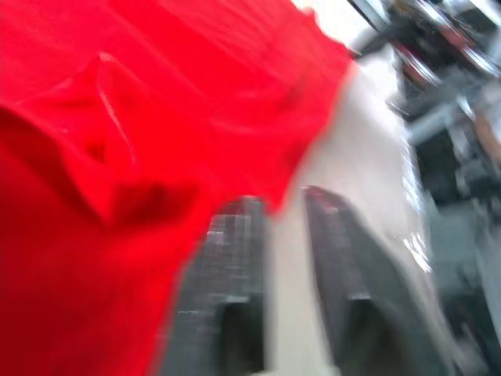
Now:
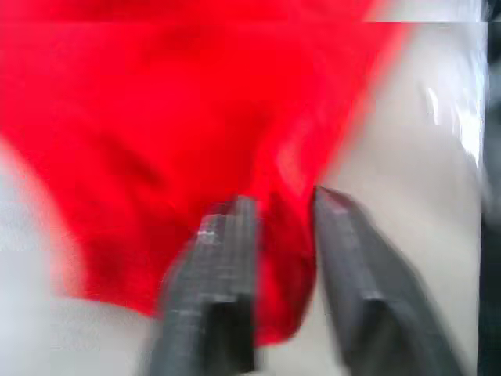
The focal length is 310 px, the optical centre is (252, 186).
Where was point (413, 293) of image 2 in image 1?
on the gripper
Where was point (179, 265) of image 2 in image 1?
on the gripper
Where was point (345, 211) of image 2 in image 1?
on the gripper
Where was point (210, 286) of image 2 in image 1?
on the gripper
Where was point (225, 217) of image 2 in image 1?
on the gripper
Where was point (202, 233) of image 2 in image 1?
on the gripper
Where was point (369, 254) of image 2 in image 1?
on the gripper
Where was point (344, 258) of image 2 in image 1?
on the gripper
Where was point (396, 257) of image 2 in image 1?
on the gripper
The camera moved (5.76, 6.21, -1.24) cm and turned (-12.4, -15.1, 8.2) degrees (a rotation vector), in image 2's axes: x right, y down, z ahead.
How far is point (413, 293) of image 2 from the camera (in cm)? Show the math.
Match in image 1: it moves with the camera, so can't triangulate
Depth: about 5.9 cm
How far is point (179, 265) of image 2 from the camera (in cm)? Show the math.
Match in image 1: it moves with the camera, so can't triangulate
Depth: about 6.2 cm
